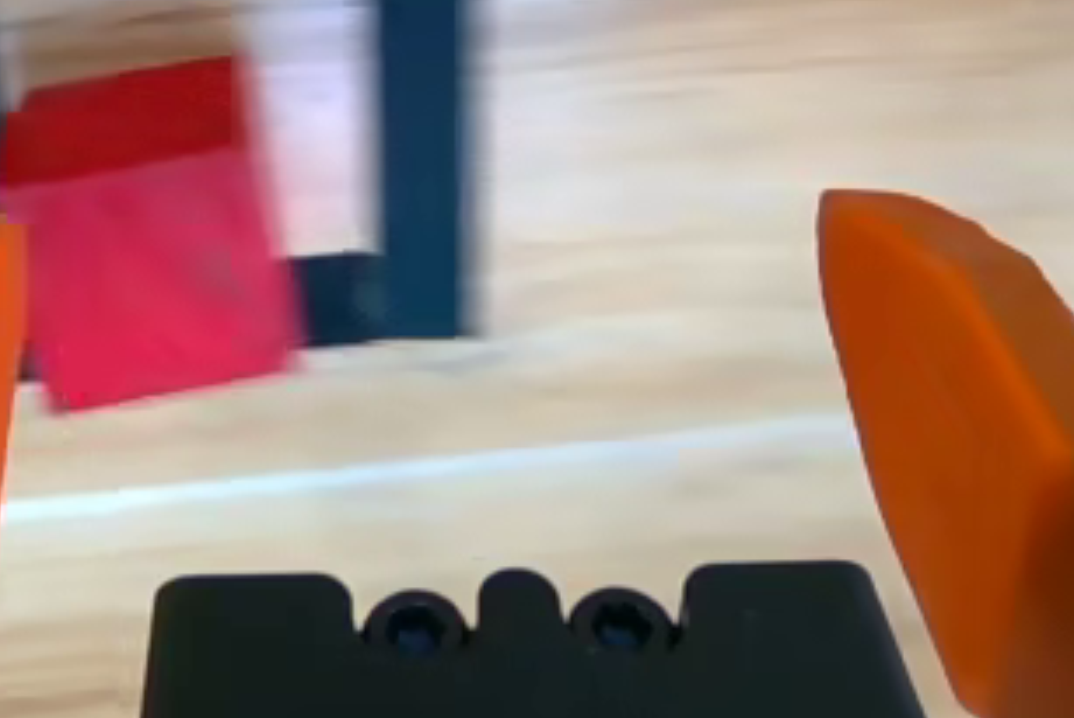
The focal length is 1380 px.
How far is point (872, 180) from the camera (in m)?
0.258
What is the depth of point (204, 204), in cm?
19.8
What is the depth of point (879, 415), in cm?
12.8
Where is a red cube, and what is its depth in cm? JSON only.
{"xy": [127, 183], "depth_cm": 19.5}
